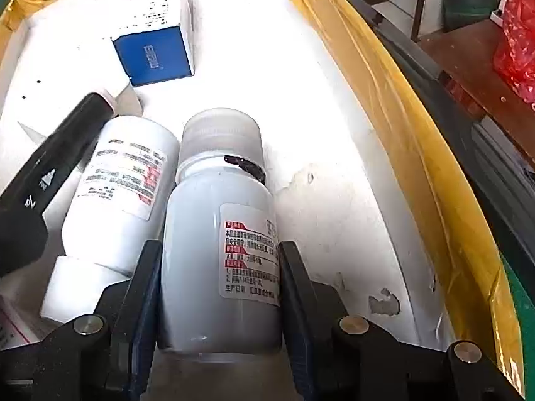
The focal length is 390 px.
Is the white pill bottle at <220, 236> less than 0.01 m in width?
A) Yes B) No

B) No

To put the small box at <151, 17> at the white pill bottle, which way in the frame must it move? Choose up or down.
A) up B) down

B) down

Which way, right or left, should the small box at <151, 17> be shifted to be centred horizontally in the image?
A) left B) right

B) right

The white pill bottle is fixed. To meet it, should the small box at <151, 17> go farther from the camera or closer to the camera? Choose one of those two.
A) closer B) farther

A) closer

